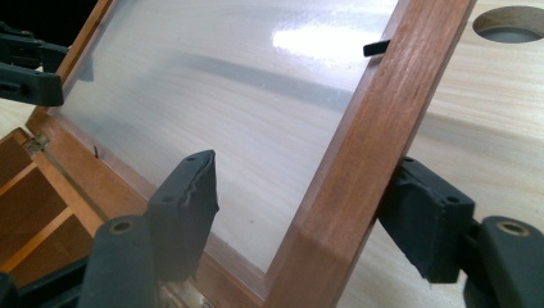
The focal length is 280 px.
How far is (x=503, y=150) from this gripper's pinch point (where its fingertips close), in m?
0.12

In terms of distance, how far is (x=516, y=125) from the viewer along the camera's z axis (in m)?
0.16

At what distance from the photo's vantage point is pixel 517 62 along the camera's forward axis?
18.6 cm

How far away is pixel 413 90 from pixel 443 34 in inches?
0.77

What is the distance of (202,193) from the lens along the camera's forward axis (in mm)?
86

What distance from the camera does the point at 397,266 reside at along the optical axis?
0.430 feet

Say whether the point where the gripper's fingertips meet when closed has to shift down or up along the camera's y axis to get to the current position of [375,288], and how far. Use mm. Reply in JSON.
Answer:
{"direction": "down", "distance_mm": 56}

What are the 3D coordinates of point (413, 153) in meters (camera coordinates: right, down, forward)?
(0.084, 0.000, 0.165)

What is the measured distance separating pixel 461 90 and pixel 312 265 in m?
0.17

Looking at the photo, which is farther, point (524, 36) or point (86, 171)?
point (524, 36)

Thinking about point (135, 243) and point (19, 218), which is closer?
point (135, 243)

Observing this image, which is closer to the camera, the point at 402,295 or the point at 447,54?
the point at 447,54

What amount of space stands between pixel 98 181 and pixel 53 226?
0.03 m

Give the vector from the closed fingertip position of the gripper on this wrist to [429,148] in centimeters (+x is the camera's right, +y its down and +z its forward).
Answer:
(8.4, -1.0, 5.2)

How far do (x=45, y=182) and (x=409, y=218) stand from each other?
0.21 meters

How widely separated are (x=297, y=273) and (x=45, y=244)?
128 mm

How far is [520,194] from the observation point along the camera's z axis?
136 mm

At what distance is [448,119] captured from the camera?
17.3cm

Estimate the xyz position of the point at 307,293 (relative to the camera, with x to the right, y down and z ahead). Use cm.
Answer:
(1.0, 4.0, 8.0)

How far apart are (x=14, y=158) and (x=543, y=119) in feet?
1.15

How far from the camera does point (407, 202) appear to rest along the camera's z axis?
0.257 feet

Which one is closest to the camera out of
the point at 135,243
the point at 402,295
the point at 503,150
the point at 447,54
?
the point at 135,243

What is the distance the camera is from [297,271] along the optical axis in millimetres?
83

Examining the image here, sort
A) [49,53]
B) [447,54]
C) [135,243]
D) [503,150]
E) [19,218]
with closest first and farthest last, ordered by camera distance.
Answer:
[135,243] < [447,54] < [503,150] < [19,218] < [49,53]

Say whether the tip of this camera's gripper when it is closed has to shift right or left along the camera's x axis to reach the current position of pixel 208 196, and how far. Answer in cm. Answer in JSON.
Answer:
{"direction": "left", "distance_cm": 3.0}

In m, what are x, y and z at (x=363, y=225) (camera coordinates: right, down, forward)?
(0.026, 0.020, 0.078)

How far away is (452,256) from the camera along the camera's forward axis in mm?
71
